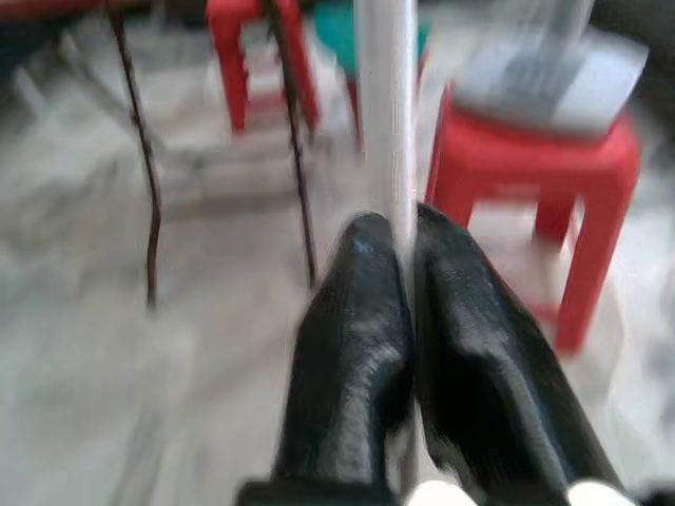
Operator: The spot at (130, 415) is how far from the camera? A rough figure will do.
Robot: About 923 mm.
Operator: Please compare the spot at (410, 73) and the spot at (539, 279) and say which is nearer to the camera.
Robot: The spot at (410, 73).
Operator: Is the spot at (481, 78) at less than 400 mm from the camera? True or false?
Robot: False.
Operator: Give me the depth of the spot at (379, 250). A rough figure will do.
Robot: About 72 mm.
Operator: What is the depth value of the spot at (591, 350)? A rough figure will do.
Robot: About 963 mm.
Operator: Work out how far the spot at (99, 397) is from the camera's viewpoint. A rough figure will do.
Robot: About 961 mm.
